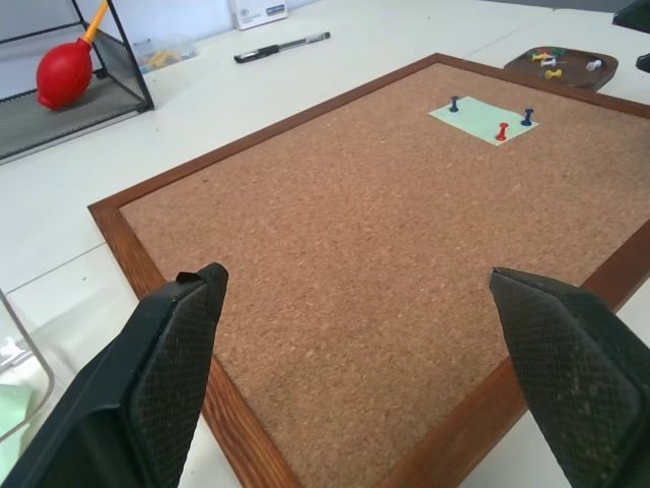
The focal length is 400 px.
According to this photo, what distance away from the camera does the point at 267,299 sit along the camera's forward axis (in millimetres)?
213

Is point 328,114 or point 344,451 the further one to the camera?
point 328,114

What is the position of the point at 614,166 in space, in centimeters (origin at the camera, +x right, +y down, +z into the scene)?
(19.4, -5.4, 26.1)

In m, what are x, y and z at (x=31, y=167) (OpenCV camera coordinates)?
(-0.281, -0.077, 0.378)

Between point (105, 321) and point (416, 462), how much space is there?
175mm

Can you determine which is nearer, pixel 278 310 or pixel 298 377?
pixel 298 377

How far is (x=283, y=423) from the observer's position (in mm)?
163

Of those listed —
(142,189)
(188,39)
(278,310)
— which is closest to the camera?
(278,310)

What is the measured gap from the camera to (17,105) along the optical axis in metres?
0.482

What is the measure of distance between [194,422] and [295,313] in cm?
12.2

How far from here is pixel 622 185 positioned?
0.810 ft

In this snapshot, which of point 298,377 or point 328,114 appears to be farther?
point 328,114

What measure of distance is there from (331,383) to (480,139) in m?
0.228

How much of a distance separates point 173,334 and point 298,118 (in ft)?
1.061

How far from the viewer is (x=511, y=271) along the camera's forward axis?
0.325 ft

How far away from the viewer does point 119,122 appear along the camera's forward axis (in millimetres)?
436

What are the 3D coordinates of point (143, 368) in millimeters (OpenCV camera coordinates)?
(-28, 19, 62)

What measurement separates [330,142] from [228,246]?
13.4cm

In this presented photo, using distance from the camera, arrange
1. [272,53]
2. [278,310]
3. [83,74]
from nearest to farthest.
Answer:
[278,310] < [83,74] < [272,53]

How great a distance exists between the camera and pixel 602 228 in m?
0.221

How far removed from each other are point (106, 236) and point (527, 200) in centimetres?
27.7

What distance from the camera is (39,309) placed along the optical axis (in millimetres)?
235

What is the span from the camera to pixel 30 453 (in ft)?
0.176
